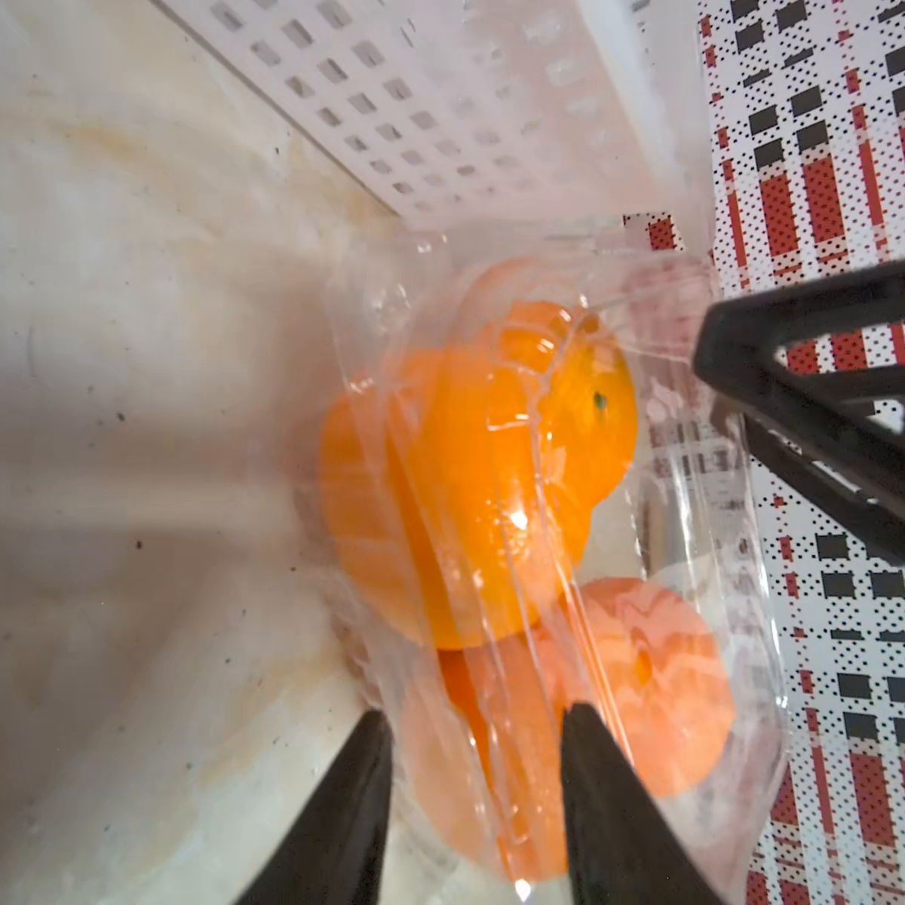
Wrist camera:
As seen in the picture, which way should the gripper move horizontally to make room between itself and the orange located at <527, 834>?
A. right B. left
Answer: B.
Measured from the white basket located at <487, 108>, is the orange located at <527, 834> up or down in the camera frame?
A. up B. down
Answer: B.
